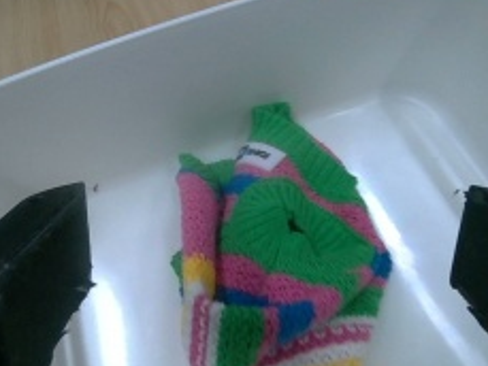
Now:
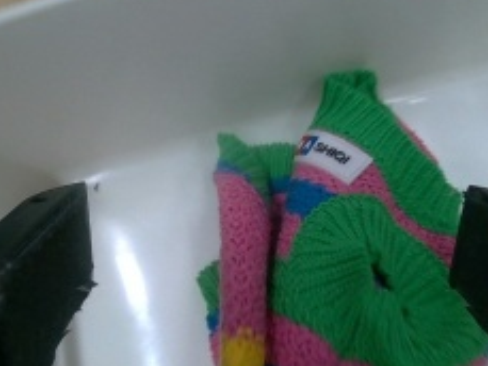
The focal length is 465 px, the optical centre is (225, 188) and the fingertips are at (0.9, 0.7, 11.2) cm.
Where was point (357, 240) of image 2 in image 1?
[275, 200]
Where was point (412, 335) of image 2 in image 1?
[317, 258]
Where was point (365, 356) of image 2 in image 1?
[283, 269]
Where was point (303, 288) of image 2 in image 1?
[239, 233]
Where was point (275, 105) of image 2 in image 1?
[220, 133]
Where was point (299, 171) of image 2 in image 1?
[237, 170]
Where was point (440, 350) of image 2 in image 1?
[335, 263]
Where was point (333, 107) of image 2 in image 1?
[260, 127]
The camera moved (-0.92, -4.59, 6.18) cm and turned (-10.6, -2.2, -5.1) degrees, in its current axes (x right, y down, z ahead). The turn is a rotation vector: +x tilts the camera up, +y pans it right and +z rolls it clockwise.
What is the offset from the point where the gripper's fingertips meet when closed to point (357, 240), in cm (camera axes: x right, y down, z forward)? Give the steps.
Same point in image 1: (275, 200)
Lens distortion: small
Without the rotation = (275, 200) rotated by (10.6, 2.2, 5.1) degrees = (296, 119)
Parallax in y = 119 − 240 = -121 px
Pixels from centre = 119 − 188 = -69 px
Depth = (focal length × move down − pixels from centre × move ahead) / parallax = (465 × (-4.59) − (-69) × 6.18) / (-121) = (-2134.35 − (-426.42)) / (-121) = -1707.93 / (-121) = 14.1 cm
Right of the camera = (x − centre x) × depth / focal length = (357 − 225) × 14.1 / 465 = 4.0 cm
Down from the camera = (y − centre y) × depth / focal length = (240 − 188) × 14.1 / 465 = 1.6 cm
Offset = (right, down, depth) − fingertips = (4.0, 1.6, 14.1) − (0.9, 0.7, 11.2) = (3.1, 0.9, 2.9) cm
If I closed now, would that point be between the fingertips? no
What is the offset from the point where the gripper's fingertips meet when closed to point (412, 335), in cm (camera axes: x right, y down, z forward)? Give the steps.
Same point in image 1: (317, 258)
Lens distortion: small
Without the rotation = (317, 258) rotated by (10.6, 2.2, 5.1) degrees = (332, 180)
Parallax in y = 180 − 335 = -155 px
Pixels from centre = 180 − 188 = -8 px
Depth = (focal length × move down − pixels from centre × move ahead) / parallax = (465 × (-4.59) − (-8) × 6.18) / (-155) = (-2134.35 − (-49.44)) / (-155) = -2084.91 / (-155) = 13.5 cm
Right of the camera = (x − centre x) × depth / focal length = (412 − 225) × 13.5 / 465 = 5.4 cm
Down from the camera = (y − centre y) × depth / focal length = (335 − 188) × 13.5 / 465 = 4.3 cm
Offset = (right, down, depth) − fingertips = (5.4, 4.3, 13.5) − (0.9, 0.7, 11.2) = (4.5, 3.6, 2.3) cm
If I closed now, would that point be between the fingertips? no
